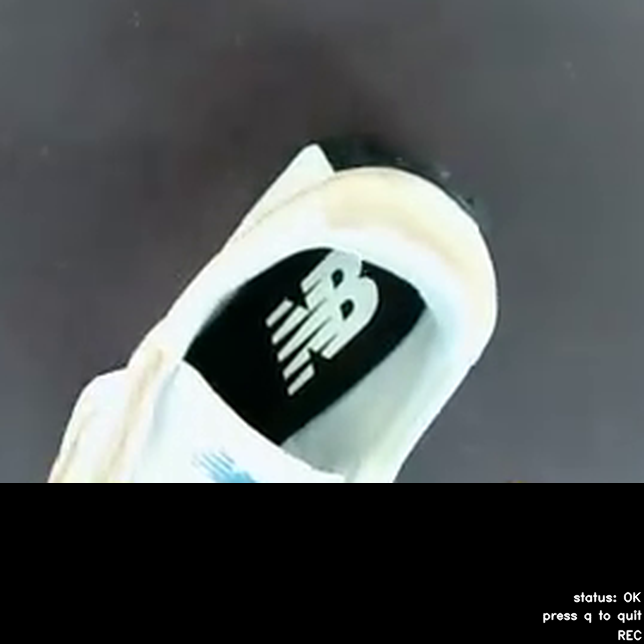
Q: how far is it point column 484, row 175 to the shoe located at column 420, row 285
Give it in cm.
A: 12.6cm
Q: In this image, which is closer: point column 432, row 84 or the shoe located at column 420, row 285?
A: the shoe located at column 420, row 285
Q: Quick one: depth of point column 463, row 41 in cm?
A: 21.9cm
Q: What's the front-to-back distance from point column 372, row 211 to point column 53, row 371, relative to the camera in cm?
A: 10.2cm
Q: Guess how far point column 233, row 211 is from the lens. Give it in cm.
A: 22.4cm
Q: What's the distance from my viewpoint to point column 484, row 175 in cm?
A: 22.6cm
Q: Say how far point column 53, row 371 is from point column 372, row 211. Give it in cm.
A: 19.6cm
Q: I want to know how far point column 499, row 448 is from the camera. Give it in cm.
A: 24.2cm
